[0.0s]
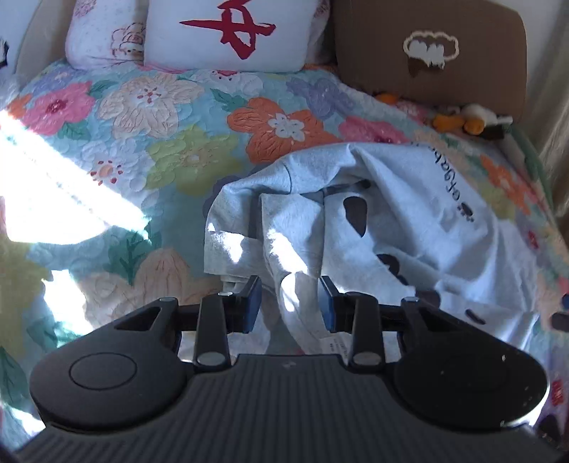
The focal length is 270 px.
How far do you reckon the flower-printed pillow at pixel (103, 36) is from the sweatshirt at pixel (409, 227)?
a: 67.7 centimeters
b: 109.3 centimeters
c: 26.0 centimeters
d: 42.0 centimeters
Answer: a
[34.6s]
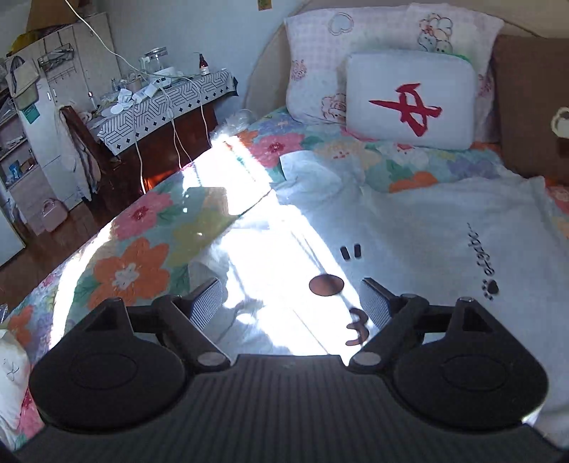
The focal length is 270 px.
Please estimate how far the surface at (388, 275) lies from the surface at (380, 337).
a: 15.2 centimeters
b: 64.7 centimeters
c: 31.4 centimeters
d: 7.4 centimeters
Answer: c
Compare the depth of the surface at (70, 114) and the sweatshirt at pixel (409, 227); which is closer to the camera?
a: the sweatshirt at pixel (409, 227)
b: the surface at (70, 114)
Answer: a
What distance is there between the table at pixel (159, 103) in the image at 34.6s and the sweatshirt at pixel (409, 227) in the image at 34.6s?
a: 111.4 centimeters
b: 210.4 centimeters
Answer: a
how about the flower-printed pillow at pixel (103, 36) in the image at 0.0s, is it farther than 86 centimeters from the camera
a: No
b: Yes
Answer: a
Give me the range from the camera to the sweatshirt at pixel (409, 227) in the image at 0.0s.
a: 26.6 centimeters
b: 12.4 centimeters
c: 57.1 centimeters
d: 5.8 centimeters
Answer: a
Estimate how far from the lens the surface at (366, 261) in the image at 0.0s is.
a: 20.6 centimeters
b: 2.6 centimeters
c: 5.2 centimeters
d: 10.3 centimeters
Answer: a
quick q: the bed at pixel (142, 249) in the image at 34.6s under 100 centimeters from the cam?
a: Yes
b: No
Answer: a
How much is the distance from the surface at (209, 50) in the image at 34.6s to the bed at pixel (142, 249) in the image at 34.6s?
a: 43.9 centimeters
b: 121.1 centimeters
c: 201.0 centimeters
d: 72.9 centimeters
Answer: b
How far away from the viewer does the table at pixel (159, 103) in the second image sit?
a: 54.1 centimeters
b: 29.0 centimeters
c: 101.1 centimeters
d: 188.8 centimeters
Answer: c
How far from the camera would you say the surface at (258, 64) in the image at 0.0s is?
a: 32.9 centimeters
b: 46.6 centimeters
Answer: b
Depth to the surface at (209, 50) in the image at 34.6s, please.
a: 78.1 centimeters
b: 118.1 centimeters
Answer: b
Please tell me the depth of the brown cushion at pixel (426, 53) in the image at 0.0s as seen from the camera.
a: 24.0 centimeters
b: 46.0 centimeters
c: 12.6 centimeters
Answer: b
